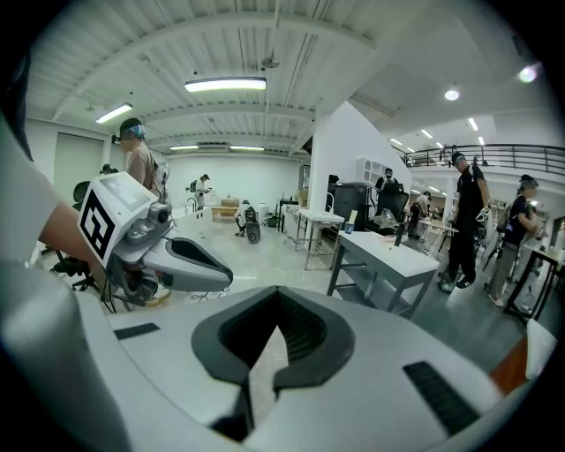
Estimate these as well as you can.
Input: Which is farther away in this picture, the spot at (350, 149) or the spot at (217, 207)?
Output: The spot at (217, 207)
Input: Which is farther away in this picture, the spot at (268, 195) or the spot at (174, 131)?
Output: The spot at (268, 195)
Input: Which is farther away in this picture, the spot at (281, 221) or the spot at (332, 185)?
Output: The spot at (281, 221)
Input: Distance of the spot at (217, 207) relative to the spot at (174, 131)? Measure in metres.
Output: 2.96m
